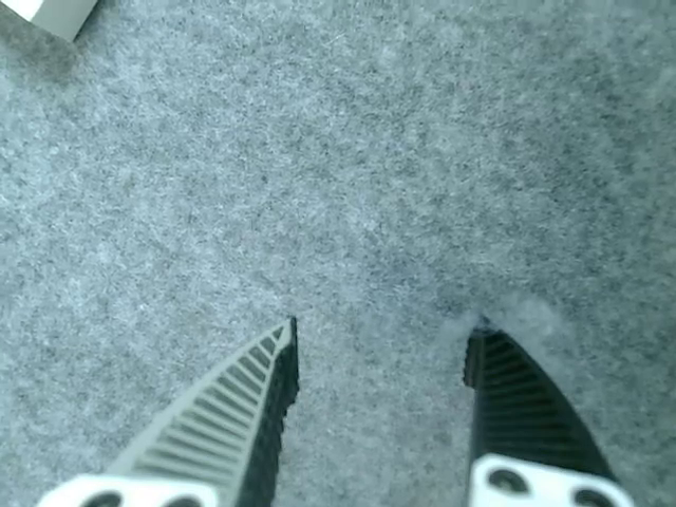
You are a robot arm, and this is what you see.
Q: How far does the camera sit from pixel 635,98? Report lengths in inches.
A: 6.1in
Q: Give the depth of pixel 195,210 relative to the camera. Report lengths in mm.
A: 171mm
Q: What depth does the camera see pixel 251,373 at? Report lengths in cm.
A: 10.4cm
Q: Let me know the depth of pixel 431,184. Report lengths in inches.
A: 6.5in
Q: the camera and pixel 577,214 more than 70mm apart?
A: yes
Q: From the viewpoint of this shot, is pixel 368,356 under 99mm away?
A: no
